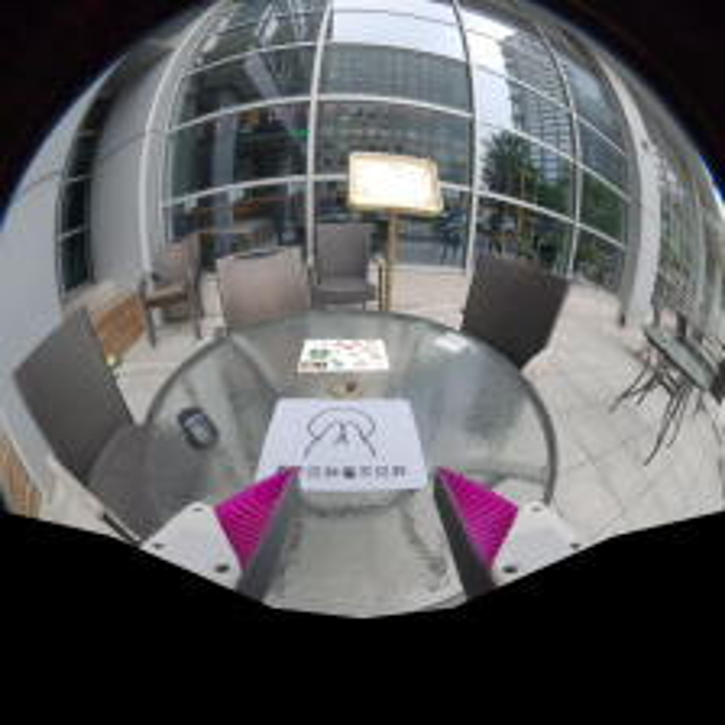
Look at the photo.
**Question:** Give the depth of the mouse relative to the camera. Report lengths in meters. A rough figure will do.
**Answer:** 0.4

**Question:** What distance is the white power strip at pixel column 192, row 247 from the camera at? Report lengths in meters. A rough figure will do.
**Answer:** no white power strip visible

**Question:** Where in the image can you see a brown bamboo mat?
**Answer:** can't see any brown bamboo mat

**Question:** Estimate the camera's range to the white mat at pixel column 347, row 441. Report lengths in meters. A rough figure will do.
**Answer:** 0.5

